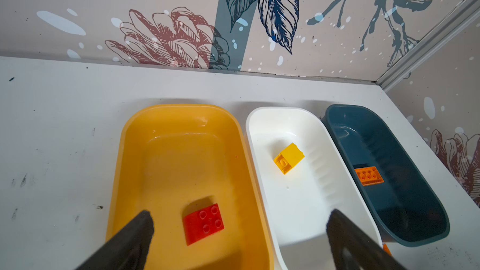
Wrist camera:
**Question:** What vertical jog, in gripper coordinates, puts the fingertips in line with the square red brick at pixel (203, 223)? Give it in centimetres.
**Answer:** down 13.6

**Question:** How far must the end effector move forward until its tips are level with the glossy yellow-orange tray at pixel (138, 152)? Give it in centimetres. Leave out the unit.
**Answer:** 15.3

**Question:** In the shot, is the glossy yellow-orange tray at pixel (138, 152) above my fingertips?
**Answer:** Yes.

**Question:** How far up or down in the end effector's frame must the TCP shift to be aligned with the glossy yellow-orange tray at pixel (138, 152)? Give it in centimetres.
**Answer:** down 8.0

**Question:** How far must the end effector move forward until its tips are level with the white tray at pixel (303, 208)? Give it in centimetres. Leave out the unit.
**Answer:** 14.3

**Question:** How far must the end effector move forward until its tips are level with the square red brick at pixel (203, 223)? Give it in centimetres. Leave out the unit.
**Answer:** 8.7

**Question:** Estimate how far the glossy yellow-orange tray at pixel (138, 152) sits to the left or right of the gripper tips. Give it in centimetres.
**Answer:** left 14.9

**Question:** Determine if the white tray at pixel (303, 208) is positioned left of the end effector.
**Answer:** No.

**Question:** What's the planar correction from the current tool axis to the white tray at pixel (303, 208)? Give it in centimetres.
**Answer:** right 10.9 and down 18.2

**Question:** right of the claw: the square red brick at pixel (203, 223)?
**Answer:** No.

